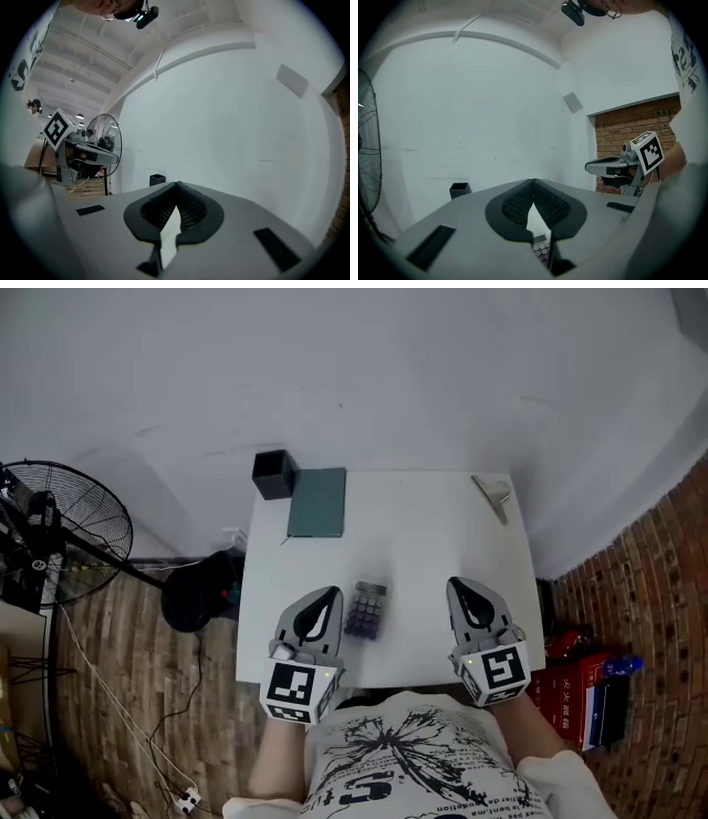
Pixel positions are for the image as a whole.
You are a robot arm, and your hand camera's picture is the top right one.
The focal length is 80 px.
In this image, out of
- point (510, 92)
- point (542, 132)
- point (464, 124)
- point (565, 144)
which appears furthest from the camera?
point (565, 144)

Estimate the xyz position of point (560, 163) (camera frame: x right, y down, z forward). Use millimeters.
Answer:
(288, 245, 806)

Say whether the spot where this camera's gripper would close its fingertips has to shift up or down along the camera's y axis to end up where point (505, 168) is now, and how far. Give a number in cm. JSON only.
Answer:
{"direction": "down", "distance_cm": 14.2}

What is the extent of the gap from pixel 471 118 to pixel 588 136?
111.9 cm

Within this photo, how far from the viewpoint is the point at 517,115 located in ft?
1.99

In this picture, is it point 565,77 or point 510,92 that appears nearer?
point 510,92

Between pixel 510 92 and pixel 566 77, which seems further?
pixel 566 77

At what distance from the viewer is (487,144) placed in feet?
1.59

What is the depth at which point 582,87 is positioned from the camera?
909 millimetres

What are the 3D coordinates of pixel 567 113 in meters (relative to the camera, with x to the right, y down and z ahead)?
(0.424, -0.319, 0.945)

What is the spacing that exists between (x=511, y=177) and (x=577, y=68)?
1.60 metres

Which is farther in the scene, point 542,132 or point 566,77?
point 566,77

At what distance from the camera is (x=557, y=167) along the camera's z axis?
0.78m

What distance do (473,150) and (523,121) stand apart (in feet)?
1.30

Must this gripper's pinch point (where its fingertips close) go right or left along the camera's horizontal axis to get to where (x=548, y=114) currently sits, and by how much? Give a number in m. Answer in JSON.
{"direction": "right", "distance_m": 0.135}

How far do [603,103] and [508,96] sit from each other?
3.250 feet

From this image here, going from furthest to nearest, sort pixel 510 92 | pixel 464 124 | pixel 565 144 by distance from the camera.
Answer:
pixel 565 144 → pixel 510 92 → pixel 464 124

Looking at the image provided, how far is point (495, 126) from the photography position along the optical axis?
51.7 centimetres

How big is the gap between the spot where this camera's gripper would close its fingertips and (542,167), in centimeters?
60.6

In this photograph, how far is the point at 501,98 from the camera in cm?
54.8

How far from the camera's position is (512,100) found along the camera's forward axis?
23.30 inches

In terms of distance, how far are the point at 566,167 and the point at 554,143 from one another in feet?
1.06

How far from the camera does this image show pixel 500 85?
1.805ft

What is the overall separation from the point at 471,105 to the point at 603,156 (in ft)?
4.64

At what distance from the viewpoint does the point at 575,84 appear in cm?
87.0

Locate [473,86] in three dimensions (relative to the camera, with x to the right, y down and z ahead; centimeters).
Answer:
(-42.0, -37.0, 44.4)

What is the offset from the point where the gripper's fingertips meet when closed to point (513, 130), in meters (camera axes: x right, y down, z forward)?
(-0.148, -0.114, 0.469)
